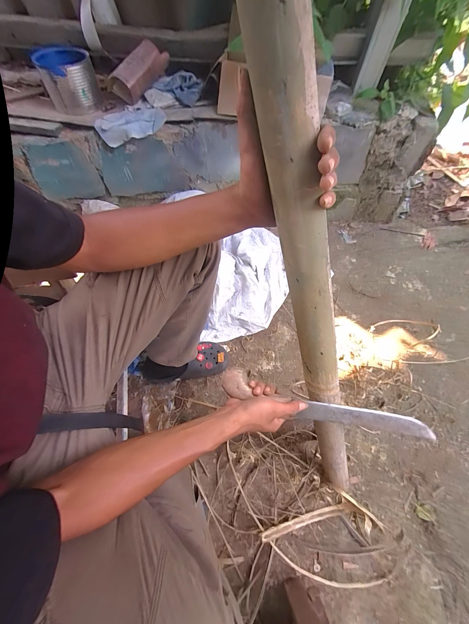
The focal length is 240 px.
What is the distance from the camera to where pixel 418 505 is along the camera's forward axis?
2.055ft

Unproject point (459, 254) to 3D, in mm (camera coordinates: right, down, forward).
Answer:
(927, -236, 1003)

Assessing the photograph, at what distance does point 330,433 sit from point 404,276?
0.779 metres

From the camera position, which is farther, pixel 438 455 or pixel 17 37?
pixel 17 37

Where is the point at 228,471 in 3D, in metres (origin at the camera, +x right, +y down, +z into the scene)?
(-0.016, 0.421, 0.642)

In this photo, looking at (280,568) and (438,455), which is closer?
(280,568)

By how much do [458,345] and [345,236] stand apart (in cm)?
56.6

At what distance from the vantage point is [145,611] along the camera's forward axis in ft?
0.830

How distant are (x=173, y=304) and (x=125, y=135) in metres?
0.664

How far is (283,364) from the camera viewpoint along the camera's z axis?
30.81 inches

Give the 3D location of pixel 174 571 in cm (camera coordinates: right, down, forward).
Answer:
(-7.1, 30.8, 28.9)

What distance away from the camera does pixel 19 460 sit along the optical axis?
1.074ft

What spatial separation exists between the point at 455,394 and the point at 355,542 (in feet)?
1.699

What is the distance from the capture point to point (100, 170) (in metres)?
0.841

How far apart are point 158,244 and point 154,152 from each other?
67.4 centimetres

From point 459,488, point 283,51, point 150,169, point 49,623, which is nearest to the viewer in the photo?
point 283,51

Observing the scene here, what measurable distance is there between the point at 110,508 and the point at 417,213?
1454 mm

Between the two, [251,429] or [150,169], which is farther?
[150,169]

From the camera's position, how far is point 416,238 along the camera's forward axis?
1.041 m

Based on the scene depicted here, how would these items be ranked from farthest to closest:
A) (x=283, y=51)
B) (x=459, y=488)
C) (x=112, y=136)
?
(x=112, y=136) → (x=459, y=488) → (x=283, y=51)

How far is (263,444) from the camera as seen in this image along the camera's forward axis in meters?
0.644

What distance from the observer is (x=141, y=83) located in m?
0.754

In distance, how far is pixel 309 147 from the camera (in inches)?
8.67
